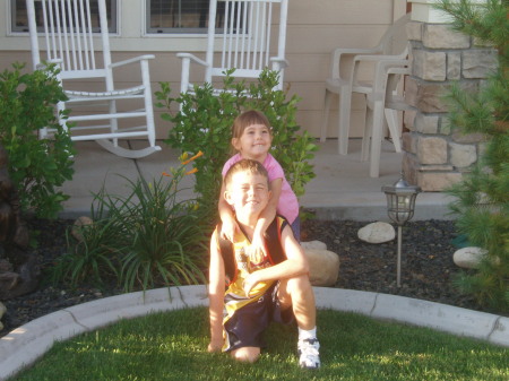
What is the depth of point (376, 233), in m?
4.84
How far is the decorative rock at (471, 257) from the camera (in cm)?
441.4
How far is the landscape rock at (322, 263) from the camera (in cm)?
415.2
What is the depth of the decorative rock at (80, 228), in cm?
465.6
